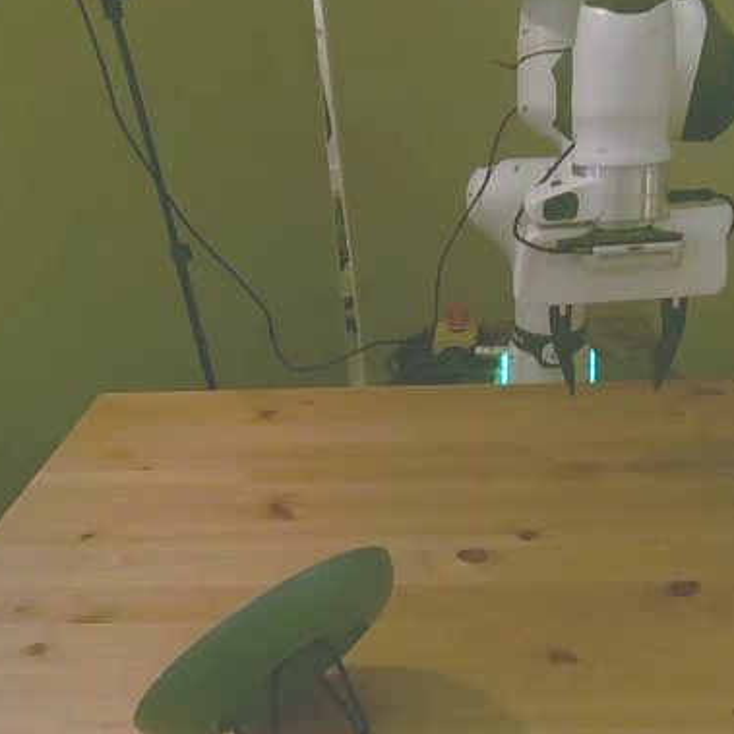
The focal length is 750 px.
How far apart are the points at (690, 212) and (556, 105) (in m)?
0.155
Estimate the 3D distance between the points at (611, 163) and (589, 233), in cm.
6.3
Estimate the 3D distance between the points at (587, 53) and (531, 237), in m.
0.152
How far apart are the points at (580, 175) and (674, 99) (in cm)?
9.4
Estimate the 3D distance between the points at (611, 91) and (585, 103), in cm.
2.5
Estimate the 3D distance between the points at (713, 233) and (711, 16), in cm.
21.6
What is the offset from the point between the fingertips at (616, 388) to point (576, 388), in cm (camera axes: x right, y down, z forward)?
-4.4, 0.1, -1.2
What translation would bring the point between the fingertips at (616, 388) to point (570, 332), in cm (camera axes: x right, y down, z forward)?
-5.5, -5.2, -3.9
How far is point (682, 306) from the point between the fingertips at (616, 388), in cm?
10.4
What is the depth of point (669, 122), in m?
0.630
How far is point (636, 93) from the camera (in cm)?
60.3
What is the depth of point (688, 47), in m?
0.674
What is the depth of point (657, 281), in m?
0.700
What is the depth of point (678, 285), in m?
0.702
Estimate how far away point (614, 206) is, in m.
0.646
